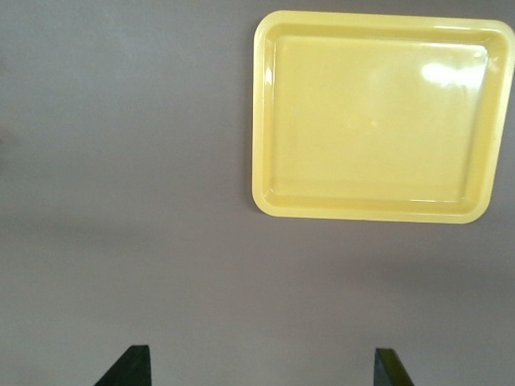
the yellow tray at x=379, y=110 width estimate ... 34 cm
